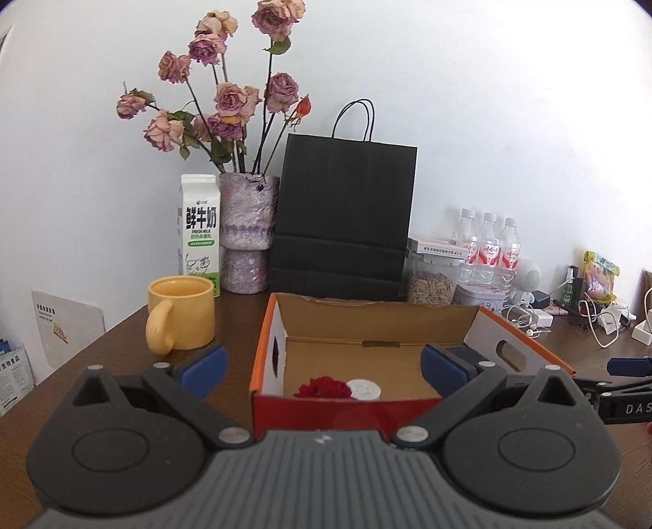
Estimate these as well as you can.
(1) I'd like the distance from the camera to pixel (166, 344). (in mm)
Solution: I'd say 326 mm.
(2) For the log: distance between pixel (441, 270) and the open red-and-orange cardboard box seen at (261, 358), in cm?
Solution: Just about 44.8 cm.
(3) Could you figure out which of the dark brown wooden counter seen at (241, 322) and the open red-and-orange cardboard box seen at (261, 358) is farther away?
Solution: The dark brown wooden counter is further.
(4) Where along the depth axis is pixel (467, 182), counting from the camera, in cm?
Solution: 64.8 cm from the camera.
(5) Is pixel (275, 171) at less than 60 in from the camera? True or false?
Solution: true
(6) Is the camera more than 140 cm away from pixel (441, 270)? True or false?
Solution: false
